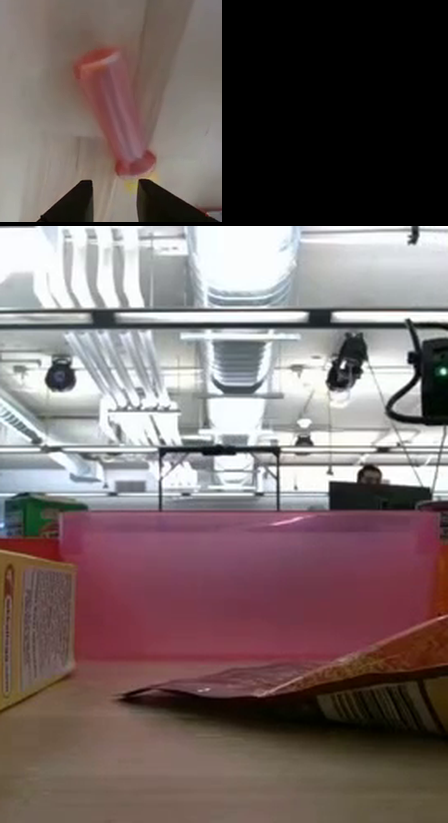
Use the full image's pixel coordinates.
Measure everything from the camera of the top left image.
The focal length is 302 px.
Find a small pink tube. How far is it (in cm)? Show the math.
Pixel: (115, 110)
Edge pixels: (92, 50), (144, 172)
Size in pixels = sqrt((144 - 92)**2 + (172 - 50)**2) = 133 px
Actual size ~ 6.2 cm
Depth = focal length * actual size / size in pixels = 302 * 6.2 / 133 = 14.1 cm
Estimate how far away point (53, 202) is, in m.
0.151
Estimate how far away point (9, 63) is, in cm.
11.9
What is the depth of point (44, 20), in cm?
11.5
